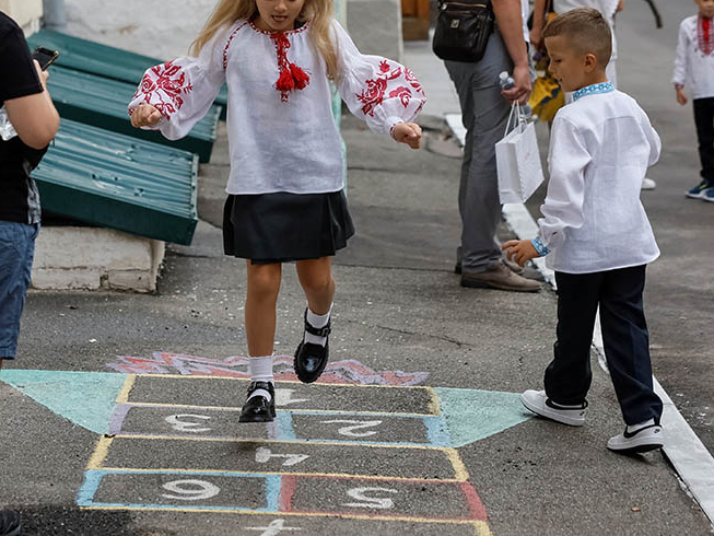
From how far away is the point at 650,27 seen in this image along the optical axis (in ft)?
69.7

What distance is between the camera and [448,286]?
763 centimetres

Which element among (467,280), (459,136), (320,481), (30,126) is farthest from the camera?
(459,136)

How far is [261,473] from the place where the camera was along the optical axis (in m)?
4.96

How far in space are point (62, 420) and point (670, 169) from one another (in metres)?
6.87

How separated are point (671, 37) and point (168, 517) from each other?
16409 mm

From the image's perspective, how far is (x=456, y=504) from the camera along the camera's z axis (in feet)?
15.6

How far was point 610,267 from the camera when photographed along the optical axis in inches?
207

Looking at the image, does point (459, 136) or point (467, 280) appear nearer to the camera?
point (467, 280)

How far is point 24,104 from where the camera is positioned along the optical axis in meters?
3.94

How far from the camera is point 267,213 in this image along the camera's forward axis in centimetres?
518

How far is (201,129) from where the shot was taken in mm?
9380

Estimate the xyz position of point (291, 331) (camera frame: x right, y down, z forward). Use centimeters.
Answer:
(-28, 27, 675)

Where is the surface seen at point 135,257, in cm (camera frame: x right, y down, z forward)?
(-98, -5, 706)

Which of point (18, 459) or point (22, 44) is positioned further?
point (18, 459)

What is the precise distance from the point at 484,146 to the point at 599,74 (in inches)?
86.4

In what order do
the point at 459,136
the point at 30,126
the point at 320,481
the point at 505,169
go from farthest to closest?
the point at 459,136 → the point at 505,169 → the point at 320,481 → the point at 30,126

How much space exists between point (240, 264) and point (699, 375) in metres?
2.40

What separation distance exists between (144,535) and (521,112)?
2.80 metres

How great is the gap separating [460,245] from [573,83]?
8.58 ft

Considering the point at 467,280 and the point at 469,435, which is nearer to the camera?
the point at 469,435

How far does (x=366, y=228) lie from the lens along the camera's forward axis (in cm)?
902

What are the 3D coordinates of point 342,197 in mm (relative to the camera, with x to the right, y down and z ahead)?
(-48, -236, 5328)
